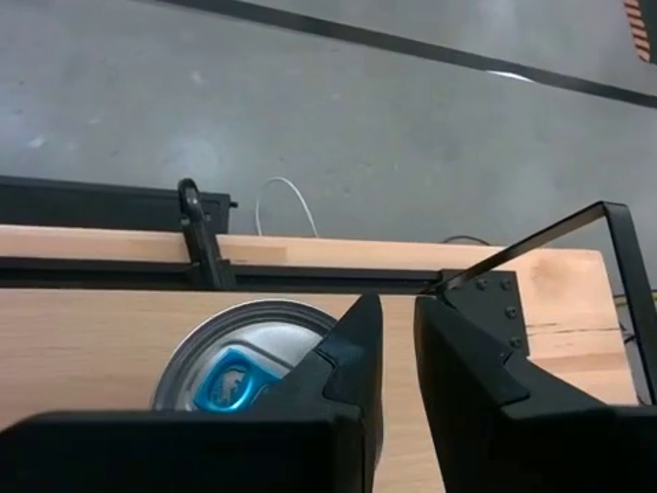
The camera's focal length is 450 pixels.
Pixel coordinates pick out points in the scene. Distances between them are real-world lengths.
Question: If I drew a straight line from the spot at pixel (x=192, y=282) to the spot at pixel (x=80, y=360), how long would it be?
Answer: 6.4 centimetres.

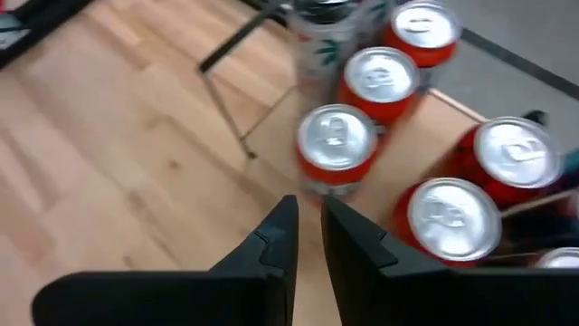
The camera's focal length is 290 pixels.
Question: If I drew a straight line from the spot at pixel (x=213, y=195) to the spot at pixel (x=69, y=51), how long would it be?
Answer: 37.7 centimetres.

